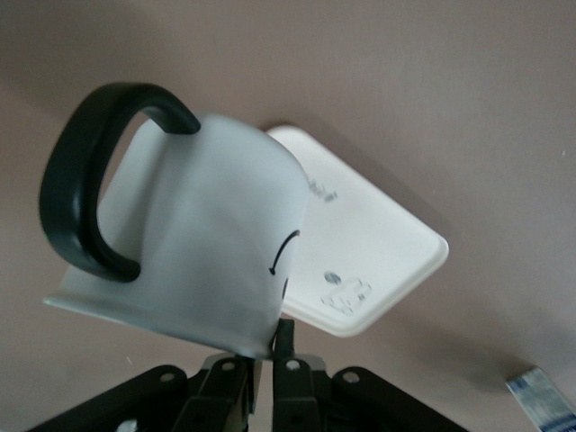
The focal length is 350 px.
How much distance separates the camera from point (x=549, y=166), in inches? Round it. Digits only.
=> 17
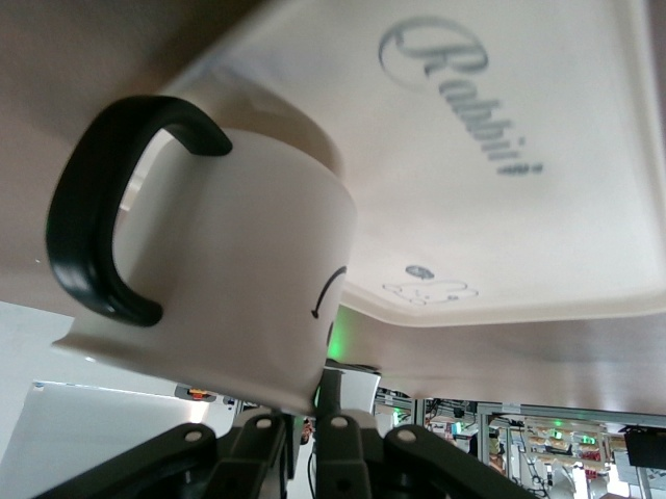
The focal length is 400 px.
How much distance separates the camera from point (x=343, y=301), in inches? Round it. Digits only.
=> 14
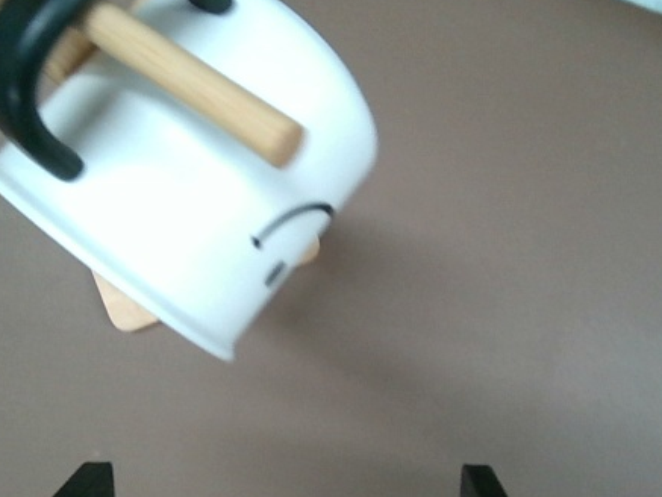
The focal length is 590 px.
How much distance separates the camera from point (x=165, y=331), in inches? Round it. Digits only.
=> 17
